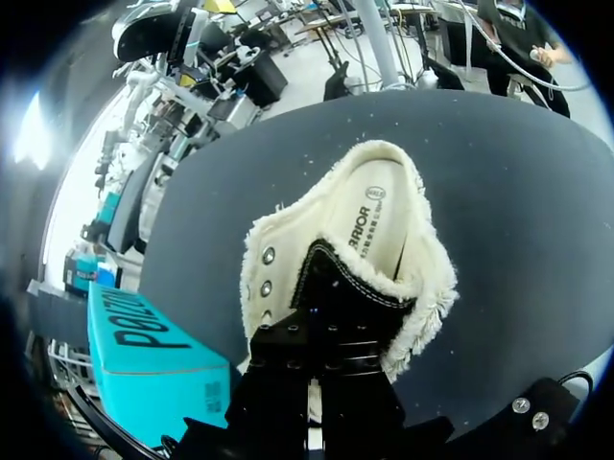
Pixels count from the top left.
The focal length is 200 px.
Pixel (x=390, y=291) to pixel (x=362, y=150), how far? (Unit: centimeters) 11.4 centimetres
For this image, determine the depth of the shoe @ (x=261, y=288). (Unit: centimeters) 10.0 centimetres
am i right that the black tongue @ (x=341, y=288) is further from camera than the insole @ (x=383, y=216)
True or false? false
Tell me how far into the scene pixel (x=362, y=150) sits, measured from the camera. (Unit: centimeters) 15.3 centimetres
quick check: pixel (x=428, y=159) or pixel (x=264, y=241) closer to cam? pixel (x=264, y=241)
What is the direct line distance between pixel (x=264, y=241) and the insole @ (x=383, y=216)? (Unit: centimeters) 8.9 centimetres
